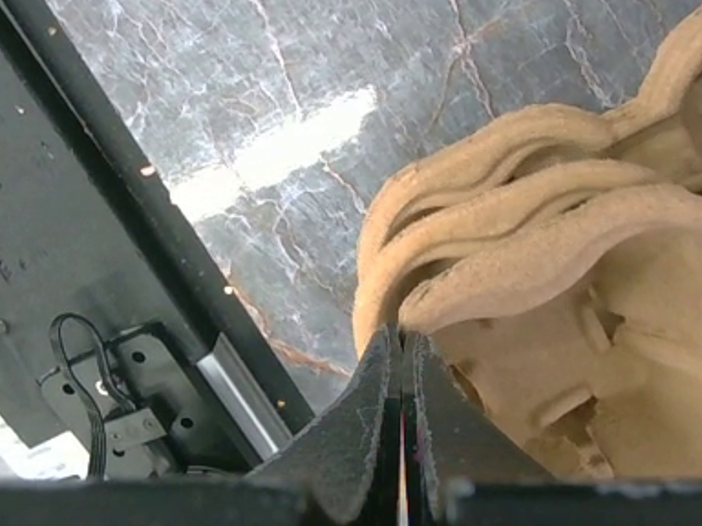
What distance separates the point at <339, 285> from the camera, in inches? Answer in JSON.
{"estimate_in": 12.7}

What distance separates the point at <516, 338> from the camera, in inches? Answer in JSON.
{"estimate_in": 7.6}

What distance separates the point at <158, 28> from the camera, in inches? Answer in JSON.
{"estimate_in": 11.3}

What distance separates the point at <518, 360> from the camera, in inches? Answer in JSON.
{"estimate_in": 7.6}

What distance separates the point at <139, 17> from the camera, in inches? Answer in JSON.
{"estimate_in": 11.2}

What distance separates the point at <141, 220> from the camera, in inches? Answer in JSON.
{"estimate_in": 13.0}

